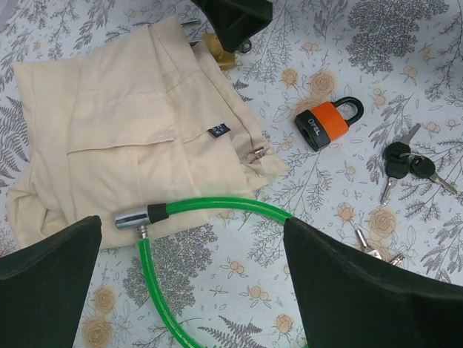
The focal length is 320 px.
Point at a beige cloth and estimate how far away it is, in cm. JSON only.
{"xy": [124, 104], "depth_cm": 35.8}
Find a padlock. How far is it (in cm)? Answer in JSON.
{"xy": [321, 122], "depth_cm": 34.6}
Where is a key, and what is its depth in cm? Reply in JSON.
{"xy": [421, 166], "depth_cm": 33.8}
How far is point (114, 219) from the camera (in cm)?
35.7
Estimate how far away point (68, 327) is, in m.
0.112
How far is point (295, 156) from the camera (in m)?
0.371
